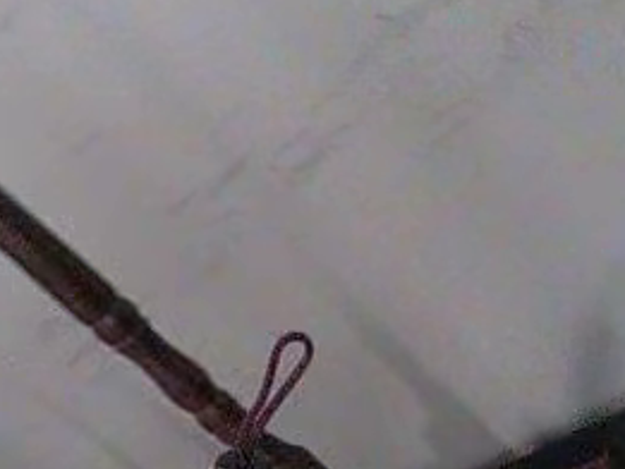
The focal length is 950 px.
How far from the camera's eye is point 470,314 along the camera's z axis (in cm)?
39.3

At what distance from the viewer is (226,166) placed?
14.32 inches

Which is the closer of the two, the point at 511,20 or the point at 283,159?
the point at 511,20

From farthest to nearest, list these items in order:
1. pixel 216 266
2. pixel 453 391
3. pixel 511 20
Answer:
pixel 453 391 > pixel 216 266 > pixel 511 20

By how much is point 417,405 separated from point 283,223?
10.9 centimetres

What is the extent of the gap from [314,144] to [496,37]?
7.1 cm

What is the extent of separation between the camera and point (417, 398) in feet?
1.375

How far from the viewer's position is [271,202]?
0.371 metres

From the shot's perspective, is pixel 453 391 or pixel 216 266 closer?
pixel 216 266

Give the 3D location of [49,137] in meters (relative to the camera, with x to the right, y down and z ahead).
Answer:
(-0.102, -0.037, 0.362)

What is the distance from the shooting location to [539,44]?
0.333 m

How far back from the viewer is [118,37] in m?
0.339

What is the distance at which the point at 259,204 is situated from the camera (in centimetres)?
37.2

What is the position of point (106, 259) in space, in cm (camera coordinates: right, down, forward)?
(-8.6, 1.0, 39.1)

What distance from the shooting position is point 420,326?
1.306 feet

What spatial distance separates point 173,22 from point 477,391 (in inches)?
7.90

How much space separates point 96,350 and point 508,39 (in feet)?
0.710

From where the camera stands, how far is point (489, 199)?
364mm

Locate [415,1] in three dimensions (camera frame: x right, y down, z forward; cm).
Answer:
(3.2, -7.5, 32.7)

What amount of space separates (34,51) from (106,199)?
6.4cm

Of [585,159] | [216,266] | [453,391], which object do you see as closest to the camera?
[585,159]

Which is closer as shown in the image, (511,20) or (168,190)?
(511,20)

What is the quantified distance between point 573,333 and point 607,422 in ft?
0.154
